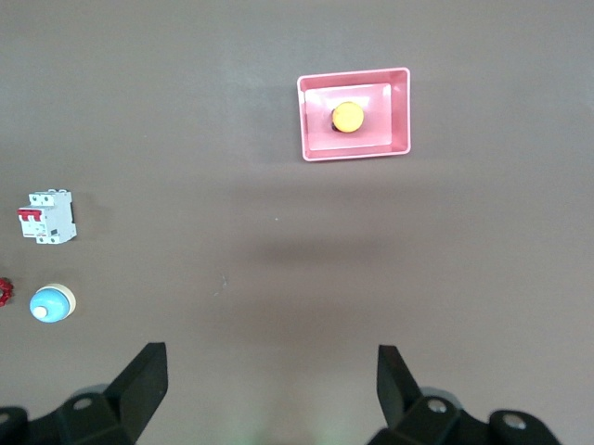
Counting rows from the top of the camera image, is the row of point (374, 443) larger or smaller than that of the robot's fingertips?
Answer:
Larger.
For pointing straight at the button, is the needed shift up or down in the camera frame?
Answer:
Up.
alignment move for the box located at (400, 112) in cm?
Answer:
Right 15.3 cm; up 17.4 cm.
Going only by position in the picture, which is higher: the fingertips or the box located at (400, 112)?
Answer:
The box located at (400, 112).
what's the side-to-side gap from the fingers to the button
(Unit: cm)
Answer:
Right 7.5 cm.
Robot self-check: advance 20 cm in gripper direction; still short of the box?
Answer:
Yes.
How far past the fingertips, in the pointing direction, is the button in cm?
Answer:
Roughly 31.1 cm.
